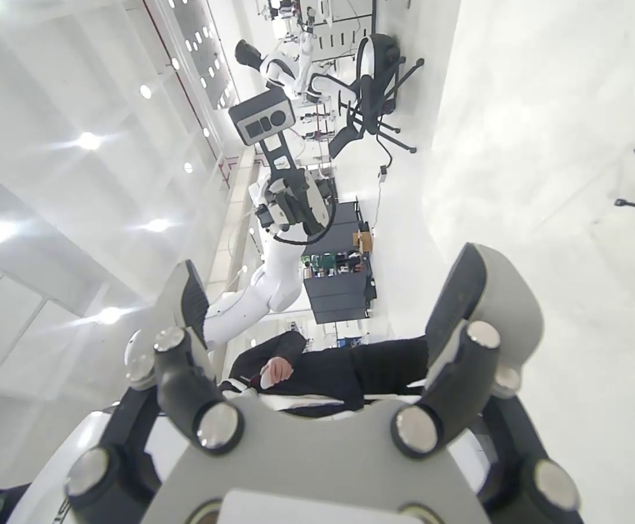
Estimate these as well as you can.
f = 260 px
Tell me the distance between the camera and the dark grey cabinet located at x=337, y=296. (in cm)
524
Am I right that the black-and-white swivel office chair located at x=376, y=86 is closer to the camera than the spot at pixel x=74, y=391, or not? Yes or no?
Yes
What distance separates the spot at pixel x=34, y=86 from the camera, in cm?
323
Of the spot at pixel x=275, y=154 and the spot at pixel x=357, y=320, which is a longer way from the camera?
spot at pixel x=357, y=320
